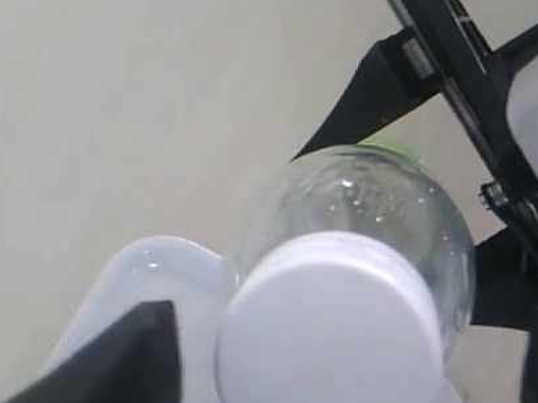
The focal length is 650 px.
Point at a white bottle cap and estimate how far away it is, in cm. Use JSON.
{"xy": [330, 373], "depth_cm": 10.6}
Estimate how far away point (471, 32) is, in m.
0.202
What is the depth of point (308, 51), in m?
0.348
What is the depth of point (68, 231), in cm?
32.2
